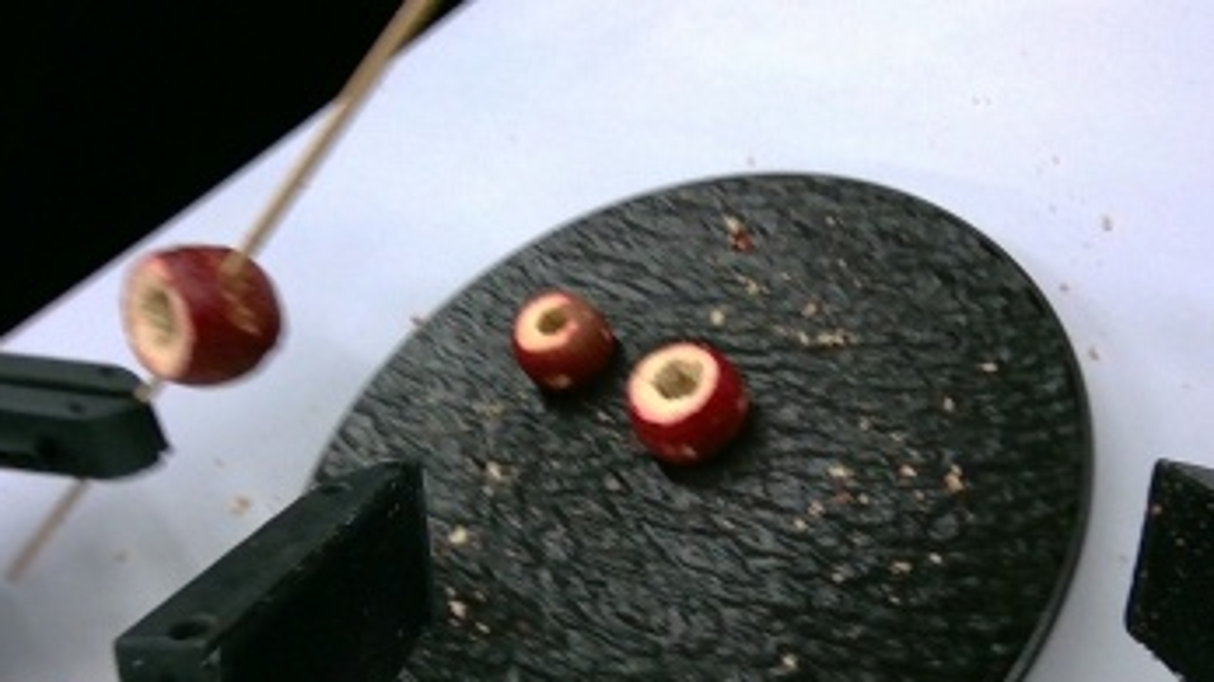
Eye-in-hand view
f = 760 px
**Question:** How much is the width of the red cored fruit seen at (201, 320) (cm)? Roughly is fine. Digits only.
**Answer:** 3

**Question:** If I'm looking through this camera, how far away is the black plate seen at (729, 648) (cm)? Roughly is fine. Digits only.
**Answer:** 16

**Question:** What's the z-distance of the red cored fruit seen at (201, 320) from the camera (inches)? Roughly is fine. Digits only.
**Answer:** 6

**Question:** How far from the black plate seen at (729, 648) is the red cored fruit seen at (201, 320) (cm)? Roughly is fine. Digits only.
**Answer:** 13

